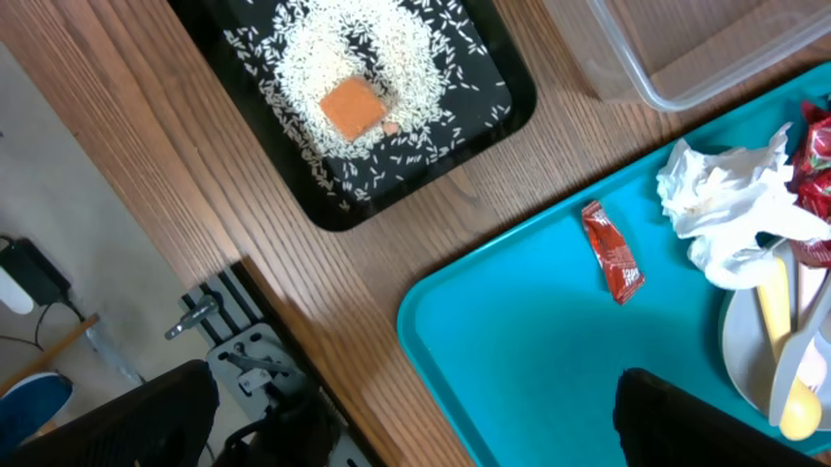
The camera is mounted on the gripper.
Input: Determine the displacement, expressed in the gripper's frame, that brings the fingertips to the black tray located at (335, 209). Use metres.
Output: left by 0.067, then down by 0.063, then forward by 0.253
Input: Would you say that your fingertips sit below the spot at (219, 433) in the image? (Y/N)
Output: N
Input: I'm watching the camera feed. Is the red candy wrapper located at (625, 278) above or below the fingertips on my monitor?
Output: above
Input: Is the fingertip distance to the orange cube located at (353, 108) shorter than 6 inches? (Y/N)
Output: N
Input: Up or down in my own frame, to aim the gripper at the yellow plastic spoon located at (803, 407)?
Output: down
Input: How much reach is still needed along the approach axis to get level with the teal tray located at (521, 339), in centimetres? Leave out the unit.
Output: 21.9
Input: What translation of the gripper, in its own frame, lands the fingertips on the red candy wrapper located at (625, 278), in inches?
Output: right by 6.5, then down by 4.1, then forward by 8.4
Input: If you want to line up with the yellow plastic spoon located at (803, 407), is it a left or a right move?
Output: right
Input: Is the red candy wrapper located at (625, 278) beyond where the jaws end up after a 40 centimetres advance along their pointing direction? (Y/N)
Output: N
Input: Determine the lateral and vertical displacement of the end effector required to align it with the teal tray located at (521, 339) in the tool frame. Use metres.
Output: right by 0.091, then down by 0.171
